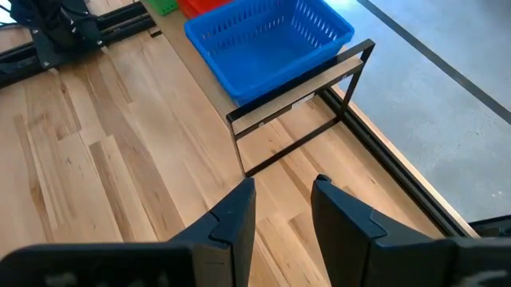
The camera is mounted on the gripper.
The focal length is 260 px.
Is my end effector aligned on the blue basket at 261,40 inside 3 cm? no
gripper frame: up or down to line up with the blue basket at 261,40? up
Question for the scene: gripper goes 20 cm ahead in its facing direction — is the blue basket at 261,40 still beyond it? yes
